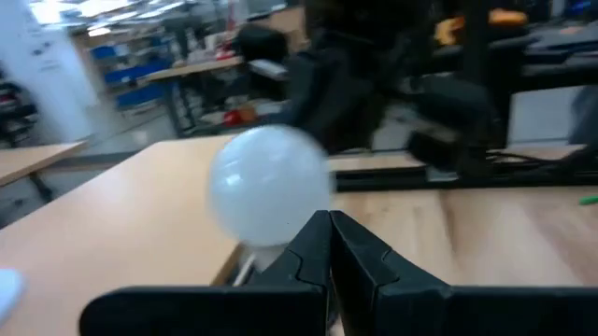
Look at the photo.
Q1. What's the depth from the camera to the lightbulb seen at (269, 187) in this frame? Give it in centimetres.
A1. 13.4 centimetres

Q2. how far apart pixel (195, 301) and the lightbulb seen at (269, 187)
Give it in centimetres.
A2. 10.1 centimetres

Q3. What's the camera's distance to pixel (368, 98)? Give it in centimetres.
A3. 19.1 centimetres

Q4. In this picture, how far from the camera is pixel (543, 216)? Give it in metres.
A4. 0.489 metres

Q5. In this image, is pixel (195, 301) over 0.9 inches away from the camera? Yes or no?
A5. Yes

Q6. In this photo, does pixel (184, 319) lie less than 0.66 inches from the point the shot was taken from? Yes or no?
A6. No

